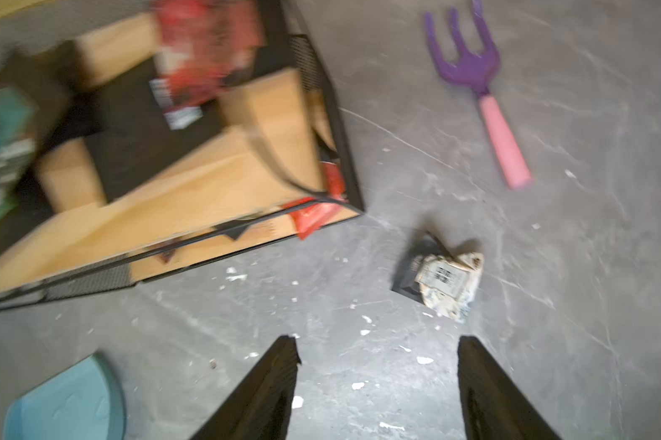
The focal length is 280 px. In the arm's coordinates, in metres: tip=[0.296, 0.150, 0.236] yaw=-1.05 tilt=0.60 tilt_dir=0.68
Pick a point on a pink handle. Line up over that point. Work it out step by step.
Pink handle: pixel (504, 141)
Spot straight below the gripper: (394, 264)
Error right in the picture ≈ 0.119 m
Error up in the picture ≈ 0.125 m
Picture right, in the arm's axes = (cos(yaw), sin(yaw)) = (cos(-1.05), sin(-1.05)) = (0.498, -0.867)
Picture up, in the arm's axes = (-sin(yaw), cos(yaw)) = (0.867, 0.498)
Move = error right · picture right + error up · picture up = 0.119 · (0.498, -0.867) + 0.125 · (0.867, 0.498) = (0.168, -0.041) m
Target = tip + move = (0.296, 0.150) + (0.168, -0.041) = (0.464, 0.109) m
Distance to move = √(0.168² + (-0.041)²) = 0.173 m
Already lined up (within 0.02 m)? 0.173 ≥ 0.02, so no
